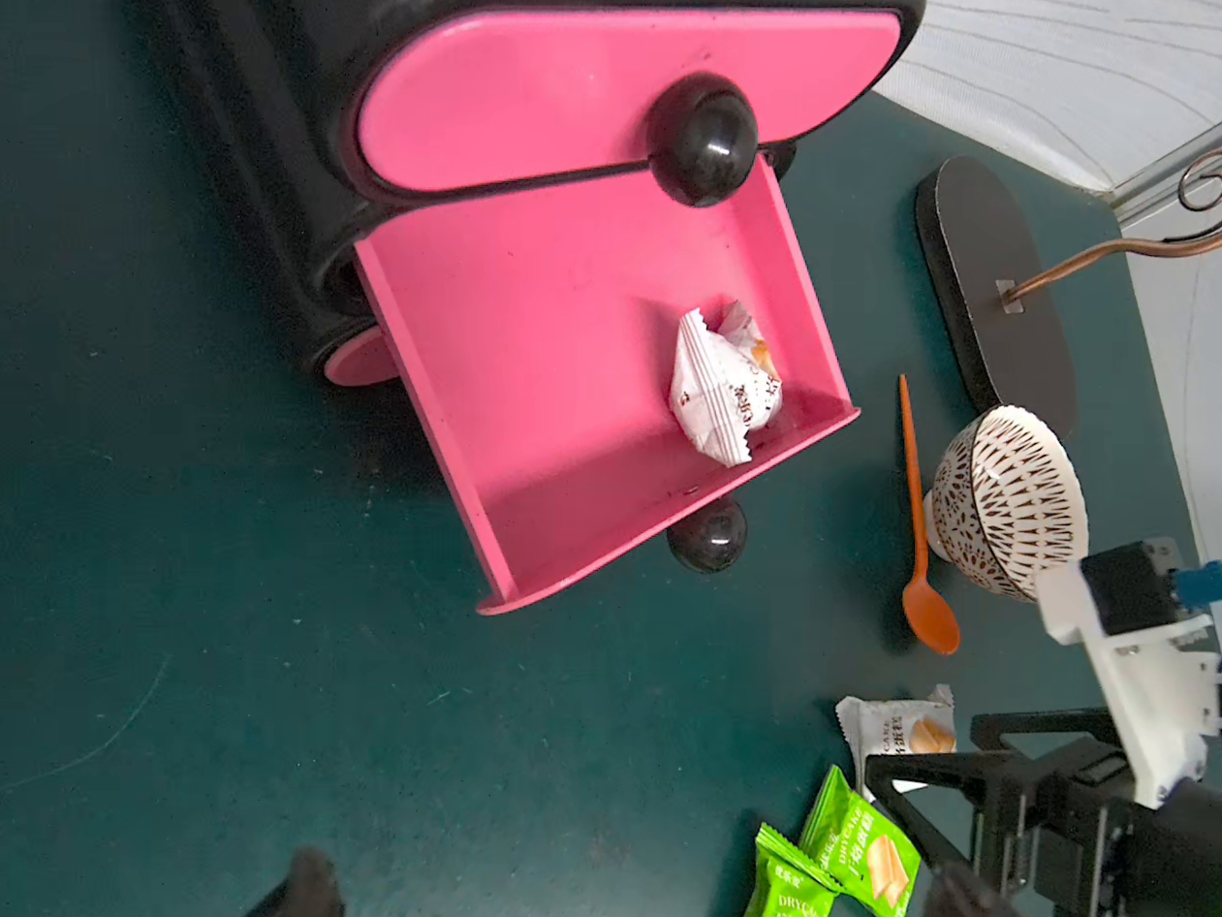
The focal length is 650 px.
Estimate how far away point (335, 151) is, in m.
0.142
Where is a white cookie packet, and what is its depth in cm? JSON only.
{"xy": [728, 388], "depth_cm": 23.1}
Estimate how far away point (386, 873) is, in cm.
23.7
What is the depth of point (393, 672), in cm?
25.1
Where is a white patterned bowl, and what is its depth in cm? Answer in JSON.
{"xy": [1006, 509], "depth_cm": 43.0}
